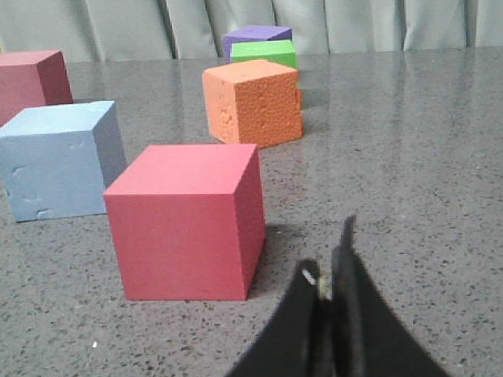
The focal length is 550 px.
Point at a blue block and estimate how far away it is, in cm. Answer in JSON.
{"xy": [59, 158], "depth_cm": 34.7}
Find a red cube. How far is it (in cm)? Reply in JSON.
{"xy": [187, 220], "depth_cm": 25.4}
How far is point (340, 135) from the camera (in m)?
0.473
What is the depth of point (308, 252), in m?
0.306
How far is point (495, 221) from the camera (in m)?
0.328
